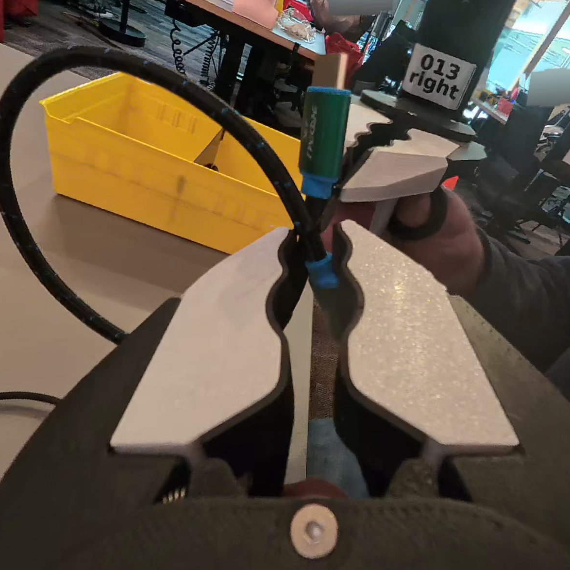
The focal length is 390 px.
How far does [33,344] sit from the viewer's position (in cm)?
32.0

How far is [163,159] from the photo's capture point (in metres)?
0.404

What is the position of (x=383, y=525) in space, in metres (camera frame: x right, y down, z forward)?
(0.013, 0.030, 0.051)

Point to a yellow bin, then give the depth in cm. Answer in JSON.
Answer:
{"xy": [163, 158], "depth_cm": 40.3}

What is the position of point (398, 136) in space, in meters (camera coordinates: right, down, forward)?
(0.064, -0.085, 0.209)

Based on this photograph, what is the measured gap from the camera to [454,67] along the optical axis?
0.220 m

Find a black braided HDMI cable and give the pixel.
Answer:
[2,177]

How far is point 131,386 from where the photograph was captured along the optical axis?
0.076 meters

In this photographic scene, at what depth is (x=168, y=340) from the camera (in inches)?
3.34

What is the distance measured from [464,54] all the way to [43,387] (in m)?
0.354

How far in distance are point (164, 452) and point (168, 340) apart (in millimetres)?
25

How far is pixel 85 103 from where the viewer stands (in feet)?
1.493

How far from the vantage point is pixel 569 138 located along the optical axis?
55.1cm

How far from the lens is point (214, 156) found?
0.585 m
